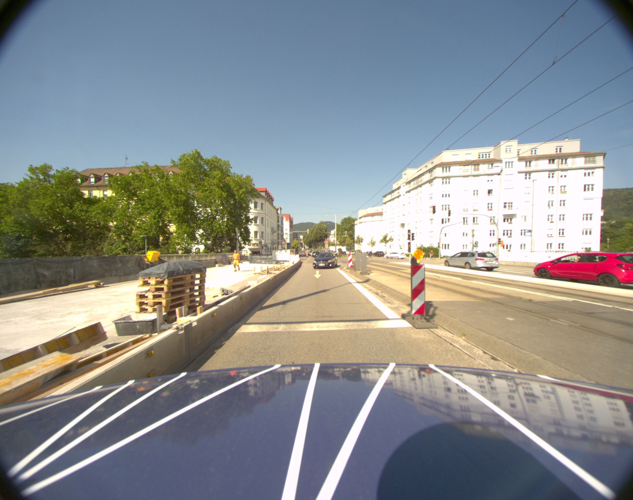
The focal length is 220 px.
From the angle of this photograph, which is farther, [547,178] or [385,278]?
[547,178]

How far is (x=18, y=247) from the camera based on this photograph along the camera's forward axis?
31.5 m

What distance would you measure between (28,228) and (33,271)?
3720 cm

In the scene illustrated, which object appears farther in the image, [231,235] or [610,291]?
[231,235]

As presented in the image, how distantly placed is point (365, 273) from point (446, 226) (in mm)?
43801

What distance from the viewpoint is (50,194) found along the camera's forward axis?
39.2 metres

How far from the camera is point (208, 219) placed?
32066 mm

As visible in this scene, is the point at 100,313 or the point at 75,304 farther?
the point at 75,304

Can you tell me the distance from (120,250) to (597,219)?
274 ft

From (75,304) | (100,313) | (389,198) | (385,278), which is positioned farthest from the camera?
(389,198)

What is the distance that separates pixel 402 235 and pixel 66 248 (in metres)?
69.5

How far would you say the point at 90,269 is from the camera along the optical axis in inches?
430

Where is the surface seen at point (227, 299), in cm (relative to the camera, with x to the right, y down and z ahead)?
(-305, 160, 749)

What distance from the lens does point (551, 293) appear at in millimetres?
7543

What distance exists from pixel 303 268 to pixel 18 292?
51.4ft

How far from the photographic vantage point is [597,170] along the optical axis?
42290 mm

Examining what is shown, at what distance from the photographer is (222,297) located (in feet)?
27.7

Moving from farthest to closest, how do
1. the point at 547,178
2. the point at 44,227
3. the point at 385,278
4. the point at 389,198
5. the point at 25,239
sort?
1. the point at 389,198
2. the point at 547,178
3. the point at 44,227
4. the point at 25,239
5. the point at 385,278

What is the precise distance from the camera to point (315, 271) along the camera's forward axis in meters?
17.7

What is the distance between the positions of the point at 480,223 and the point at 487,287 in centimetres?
4710

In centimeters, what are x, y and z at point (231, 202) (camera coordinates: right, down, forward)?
(-1170, -675, 3014)

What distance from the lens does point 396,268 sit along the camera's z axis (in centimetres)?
1750

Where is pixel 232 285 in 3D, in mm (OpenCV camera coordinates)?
(-4603, 1771, 11986)
